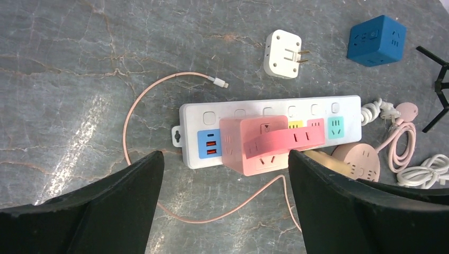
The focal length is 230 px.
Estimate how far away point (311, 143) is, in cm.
19.4
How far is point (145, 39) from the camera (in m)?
0.272
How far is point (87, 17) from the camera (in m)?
0.248
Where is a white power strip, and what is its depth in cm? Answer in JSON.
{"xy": [331, 111], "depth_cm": 35.5}
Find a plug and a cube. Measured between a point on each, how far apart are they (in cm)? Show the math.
Plug: pixel (283, 60), depth ~ 33.2 cm
Cube: pixel (378, 35), depth ~ 35.7 cm
Offset in the image plane ~ 16.4 cm
Depth offset = 35.7 - 33.2 = 2.5 cm
Total distance = sqrt(offset in the image plane**2 + depth offset**2) = sqrt(16.4**2 + 2.5**2) = 16.6 cm
